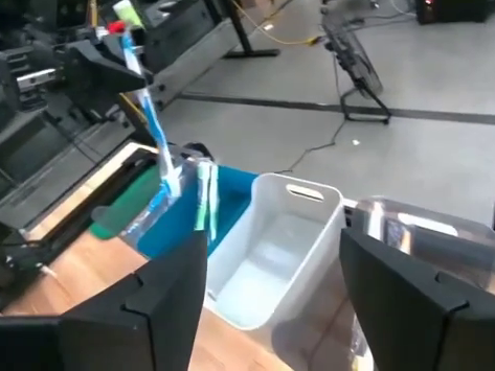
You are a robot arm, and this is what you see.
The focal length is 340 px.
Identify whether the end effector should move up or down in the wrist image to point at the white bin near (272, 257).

Down.

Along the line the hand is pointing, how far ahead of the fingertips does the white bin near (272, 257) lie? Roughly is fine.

Around 312 millimeters.

